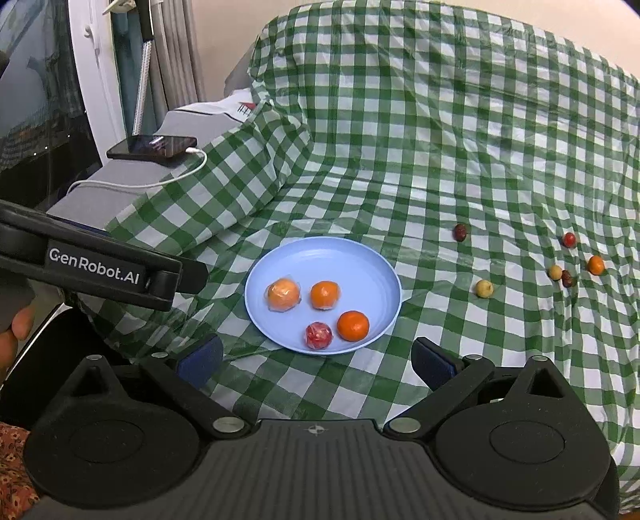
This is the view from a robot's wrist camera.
- Tell me how far into the scene the spot at (468, 57) sits, measured from the camera. Report lengths in m.
= 0.490
- How far is the spot at (233, 396) from where the picture was taken in m?
= 0.290
- Tell me the distance from the viewpoint to the spot at (249, 203). Report lengths in m.
= 0.502
- whether the spot at (215, 195) is farther from the viewer than the spot at (120, 118)
Answer yes or no.
= No
- What distance separates the spot at (436, 313) from the camera in m?
= 0.370
- How far does the spot at (314, 374) lie from the point of view of this shot in m?
= 0.316
